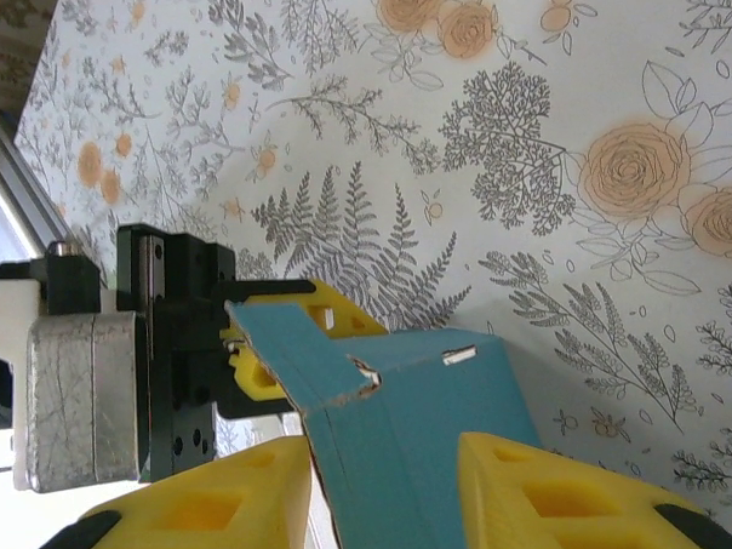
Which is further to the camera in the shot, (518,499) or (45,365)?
(45,365)

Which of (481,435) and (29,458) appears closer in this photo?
(481,435)

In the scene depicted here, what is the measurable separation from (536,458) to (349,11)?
0.268 m

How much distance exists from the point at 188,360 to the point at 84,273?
6.3cm

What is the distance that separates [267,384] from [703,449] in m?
0.175

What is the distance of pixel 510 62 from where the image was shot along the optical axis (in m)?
0.221

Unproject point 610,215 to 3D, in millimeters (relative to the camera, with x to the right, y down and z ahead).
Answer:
(105, -26, 200)

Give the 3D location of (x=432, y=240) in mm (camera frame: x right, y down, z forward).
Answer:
(34, -18, 246)

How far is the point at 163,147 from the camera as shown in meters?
0.369

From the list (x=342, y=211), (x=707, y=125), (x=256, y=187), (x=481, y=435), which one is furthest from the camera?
(x=256, y=187)

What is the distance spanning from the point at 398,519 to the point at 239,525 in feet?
0.193

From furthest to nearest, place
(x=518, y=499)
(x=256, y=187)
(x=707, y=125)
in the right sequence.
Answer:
(x=256, y=187), (x=707, y=125), (x=518, y=499)

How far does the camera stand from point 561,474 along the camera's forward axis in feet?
0.234

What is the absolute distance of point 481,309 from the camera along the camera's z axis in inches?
9.16

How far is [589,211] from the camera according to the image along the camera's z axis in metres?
0.205

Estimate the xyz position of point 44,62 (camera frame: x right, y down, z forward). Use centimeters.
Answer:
(-31.6, -20.8, 46.8)

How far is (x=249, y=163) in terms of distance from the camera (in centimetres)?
31.8

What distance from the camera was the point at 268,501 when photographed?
66 millimetres

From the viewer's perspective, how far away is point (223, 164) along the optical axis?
13.06 inches

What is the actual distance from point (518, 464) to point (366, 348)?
0.085 m

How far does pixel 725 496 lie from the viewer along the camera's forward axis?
180mm

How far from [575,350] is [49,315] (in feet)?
0.645
